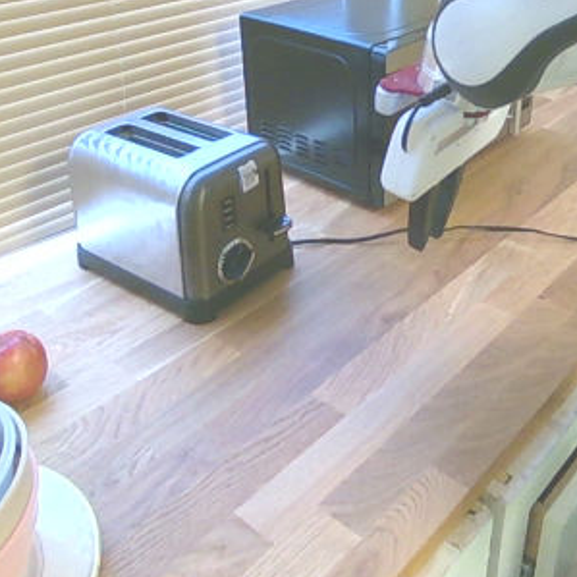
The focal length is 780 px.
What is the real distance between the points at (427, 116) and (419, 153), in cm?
3.5
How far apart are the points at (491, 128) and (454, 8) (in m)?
0.257
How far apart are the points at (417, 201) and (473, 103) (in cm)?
20.9
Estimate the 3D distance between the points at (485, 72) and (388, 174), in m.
0.171
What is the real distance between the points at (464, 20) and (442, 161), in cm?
19.6
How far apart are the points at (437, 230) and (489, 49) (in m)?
0.319
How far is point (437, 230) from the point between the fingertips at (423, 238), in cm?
1.7
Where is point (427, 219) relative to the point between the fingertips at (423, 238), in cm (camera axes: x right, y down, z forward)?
0.0, -2.2, -4.7
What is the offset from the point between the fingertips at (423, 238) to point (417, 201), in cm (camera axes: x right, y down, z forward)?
-0.9, -3.9, -5.2
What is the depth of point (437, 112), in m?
0.693
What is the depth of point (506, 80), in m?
0.547
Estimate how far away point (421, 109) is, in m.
0.666
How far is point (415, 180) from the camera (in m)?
0.688
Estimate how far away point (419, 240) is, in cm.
80.3
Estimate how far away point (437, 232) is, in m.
0.831
